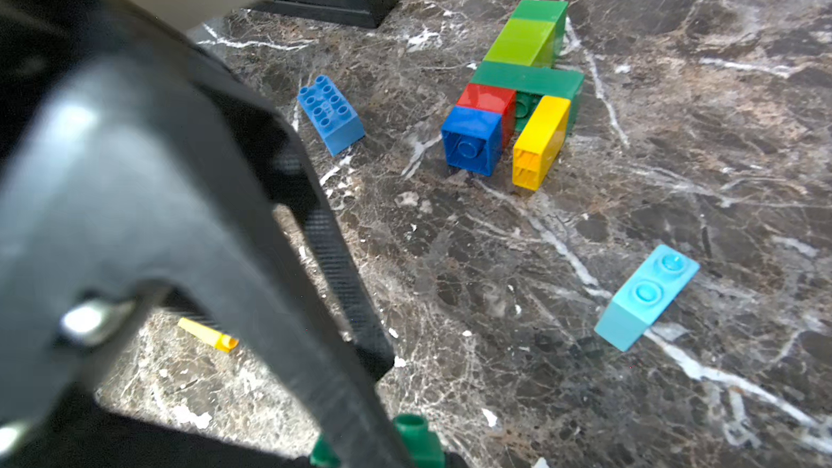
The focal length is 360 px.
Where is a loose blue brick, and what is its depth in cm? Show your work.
Position in the image: (331, 114)
Edges: (313, 125), (349, 102)
Size in the image = √((349 − 313)² + (125 − 102)²) = 43 px
Real size ≈ 3.3 cm
Distance from the camera = focal length × real size ÷ size in the image = 360 × 3.3 ÷ 43 = 27.6 cm
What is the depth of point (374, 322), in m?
0.113
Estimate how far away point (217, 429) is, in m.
0.222
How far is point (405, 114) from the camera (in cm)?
28.7
